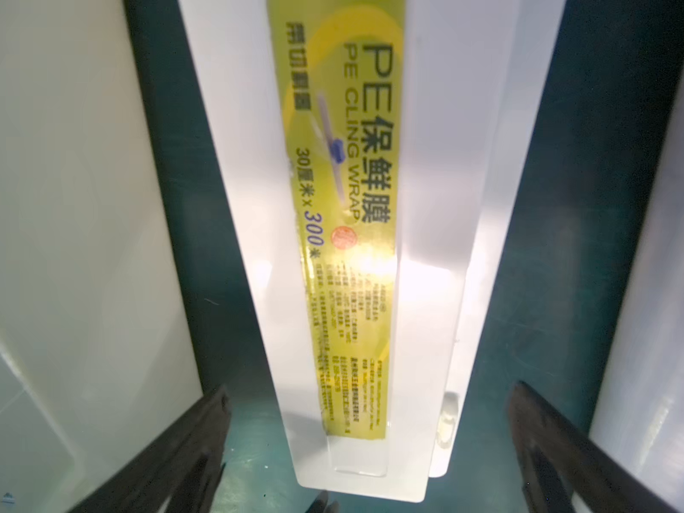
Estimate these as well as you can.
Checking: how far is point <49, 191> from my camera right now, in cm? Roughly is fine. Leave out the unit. 9
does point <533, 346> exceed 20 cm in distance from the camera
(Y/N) N
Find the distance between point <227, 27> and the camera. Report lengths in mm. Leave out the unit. 64
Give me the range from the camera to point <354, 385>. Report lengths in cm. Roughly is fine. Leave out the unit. 12
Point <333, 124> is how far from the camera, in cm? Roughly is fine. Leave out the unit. 7
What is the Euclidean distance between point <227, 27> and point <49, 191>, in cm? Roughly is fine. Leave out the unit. 7
